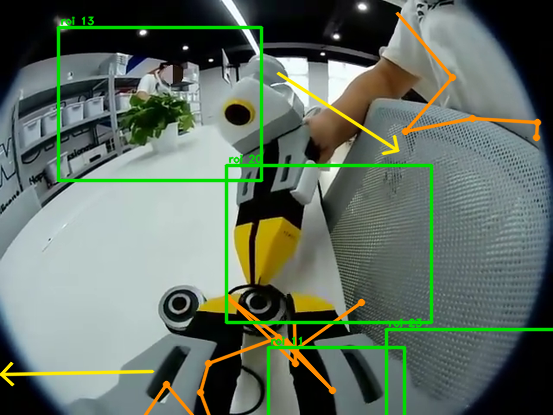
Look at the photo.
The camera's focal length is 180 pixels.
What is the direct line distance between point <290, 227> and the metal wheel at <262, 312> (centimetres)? 6.5 cm
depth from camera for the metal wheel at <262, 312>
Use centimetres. 11.6 cm
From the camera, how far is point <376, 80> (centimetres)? 21.6 cm
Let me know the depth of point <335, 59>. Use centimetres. 357.2 cm
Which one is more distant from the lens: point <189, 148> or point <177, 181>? Point <189, 148>
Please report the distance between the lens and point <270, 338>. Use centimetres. 11.5 cm
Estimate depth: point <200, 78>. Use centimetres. 382.3 cm
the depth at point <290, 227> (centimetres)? 12.9 cm
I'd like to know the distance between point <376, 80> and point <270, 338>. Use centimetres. 37.8 cm
